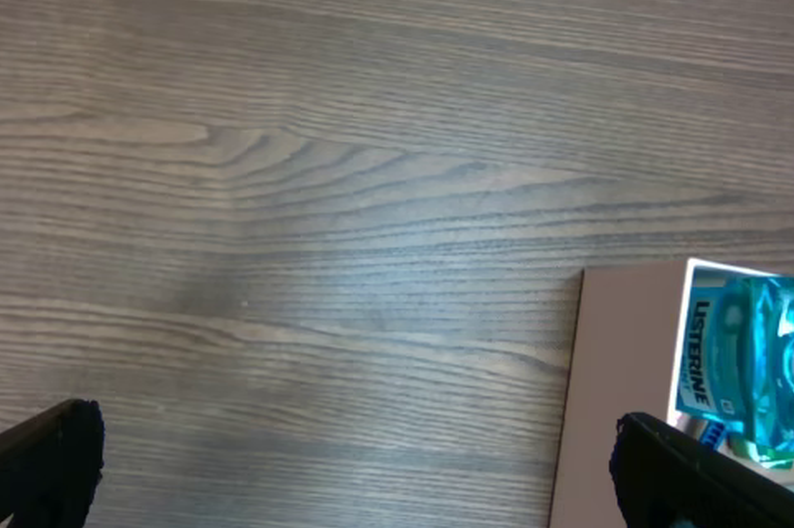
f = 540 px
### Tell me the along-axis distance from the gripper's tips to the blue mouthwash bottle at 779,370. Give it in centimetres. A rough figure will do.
11

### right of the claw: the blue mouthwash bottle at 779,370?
yes

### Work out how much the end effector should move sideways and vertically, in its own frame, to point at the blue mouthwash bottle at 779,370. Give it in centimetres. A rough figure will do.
right by 18; down by 8

